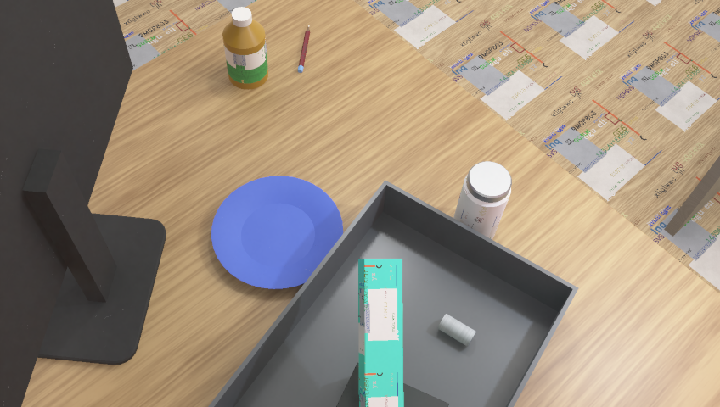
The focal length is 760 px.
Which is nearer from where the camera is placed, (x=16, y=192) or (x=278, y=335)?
(x=16, y=192)

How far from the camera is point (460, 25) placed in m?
2.59

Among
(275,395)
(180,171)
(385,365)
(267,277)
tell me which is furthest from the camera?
(180,171)

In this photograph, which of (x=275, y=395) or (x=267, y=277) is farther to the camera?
(x=267, y=277)

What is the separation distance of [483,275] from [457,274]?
3.8cm

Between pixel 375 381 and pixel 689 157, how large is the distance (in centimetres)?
179.0

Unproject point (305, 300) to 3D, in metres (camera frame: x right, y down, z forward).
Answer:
(-0.072, 0.128, 1.004)

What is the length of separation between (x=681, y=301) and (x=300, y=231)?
550 millimetres

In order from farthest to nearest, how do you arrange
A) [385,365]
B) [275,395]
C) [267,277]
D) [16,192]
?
[267,277] > [275,395] > [385,365] > [16,192]

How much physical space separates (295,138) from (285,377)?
1.286 ft

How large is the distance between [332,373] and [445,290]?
0.652 feet

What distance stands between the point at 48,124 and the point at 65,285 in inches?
10.93

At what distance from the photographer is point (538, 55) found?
8.300ft

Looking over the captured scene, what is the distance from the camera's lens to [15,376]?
0.83m

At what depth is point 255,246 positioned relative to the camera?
3.570 ft

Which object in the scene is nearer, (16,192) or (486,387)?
(16,192)

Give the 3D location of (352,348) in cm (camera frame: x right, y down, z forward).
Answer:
(-1.0, 19.4, 101.2)

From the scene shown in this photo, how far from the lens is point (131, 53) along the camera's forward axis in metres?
2.45

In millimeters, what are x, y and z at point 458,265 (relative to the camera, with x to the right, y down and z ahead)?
(140, 89, 1087)

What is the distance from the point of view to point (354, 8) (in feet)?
4.47

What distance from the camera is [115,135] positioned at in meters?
1.19

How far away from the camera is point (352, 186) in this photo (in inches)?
45.50

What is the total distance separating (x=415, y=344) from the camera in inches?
40.15
